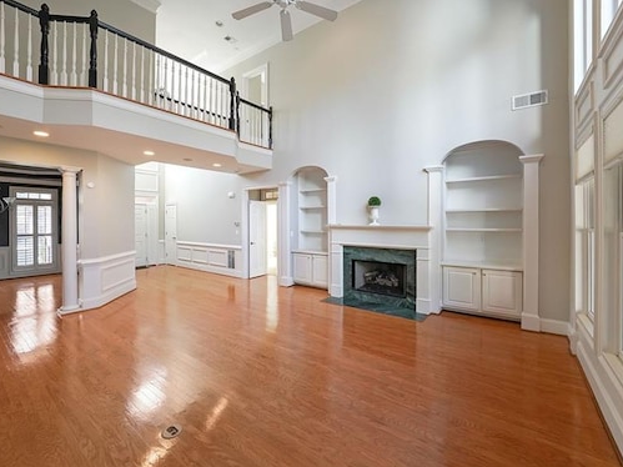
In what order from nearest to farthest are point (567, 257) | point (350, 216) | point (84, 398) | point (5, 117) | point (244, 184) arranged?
point (84, 398)
point (5, 117)
point (567, 257)
point (350, 216)
point (244, 184)

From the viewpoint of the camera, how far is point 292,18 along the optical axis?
620 centimetres

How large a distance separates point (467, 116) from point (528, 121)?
76 centimetres

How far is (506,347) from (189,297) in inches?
199

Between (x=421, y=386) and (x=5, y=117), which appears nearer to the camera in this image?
(x=421, y=386)

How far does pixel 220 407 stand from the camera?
240cm

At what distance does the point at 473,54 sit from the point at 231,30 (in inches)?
203

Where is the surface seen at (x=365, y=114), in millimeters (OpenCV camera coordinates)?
(984, -2202, 5474)

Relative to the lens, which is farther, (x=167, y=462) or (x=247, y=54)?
(x=247, y=54)

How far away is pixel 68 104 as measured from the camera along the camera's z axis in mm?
3526

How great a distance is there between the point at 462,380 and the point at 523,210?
255 centimetres

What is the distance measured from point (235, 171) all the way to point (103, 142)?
10.1 ft

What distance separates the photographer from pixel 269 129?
685 centimetres

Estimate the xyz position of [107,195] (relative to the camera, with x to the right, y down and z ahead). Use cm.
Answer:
(-358, -68, 519)

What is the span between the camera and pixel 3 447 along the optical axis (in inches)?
77.5

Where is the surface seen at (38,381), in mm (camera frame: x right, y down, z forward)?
(-2515, 1355, 2755)

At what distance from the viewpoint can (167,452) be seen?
1.93m

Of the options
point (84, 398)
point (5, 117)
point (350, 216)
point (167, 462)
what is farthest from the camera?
point (350, 216)

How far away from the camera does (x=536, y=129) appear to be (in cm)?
398

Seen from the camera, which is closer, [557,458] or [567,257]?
[557,458]

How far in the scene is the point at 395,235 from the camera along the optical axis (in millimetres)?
5058

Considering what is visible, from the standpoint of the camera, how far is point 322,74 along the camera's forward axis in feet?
19.9

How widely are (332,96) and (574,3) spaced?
361cm
